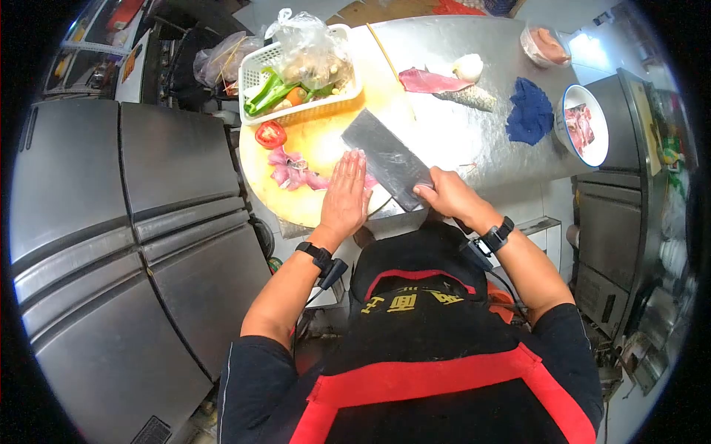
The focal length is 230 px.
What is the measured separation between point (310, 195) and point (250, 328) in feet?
0.999

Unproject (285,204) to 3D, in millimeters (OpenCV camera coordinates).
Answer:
(-168, -48, 505)

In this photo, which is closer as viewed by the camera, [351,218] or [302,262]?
[302,262]

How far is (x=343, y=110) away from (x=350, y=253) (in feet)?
3.160

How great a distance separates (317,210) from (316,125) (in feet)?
0.622

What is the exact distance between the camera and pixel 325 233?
0.439 meters

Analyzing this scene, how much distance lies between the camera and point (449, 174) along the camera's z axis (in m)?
0.379

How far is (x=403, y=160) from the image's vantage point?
421mm

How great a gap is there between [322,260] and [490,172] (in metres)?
0.421

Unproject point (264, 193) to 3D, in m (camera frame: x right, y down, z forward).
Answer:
(-0.224, -0.076, 0.508)

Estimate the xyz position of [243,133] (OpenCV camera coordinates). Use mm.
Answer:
(-285, -229, 483)

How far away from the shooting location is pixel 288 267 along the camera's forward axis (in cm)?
38.1

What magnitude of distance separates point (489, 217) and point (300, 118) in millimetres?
431

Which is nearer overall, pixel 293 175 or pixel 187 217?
pixel 293 175

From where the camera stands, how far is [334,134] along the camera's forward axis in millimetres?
455

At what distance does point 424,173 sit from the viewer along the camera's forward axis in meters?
0.413

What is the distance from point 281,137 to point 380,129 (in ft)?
0.715

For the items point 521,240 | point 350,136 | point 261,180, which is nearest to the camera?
point 521,240

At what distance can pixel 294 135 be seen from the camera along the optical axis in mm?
470

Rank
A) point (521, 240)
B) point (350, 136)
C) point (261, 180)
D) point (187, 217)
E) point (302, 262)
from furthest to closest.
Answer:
point (187, 217)
point (261, 180)
point (350, 136)
point (302, 262)
point (521, 240)

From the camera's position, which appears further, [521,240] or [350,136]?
[350,136]

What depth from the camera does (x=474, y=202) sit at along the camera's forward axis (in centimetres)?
34.7

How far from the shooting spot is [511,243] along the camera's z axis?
0.303 meters
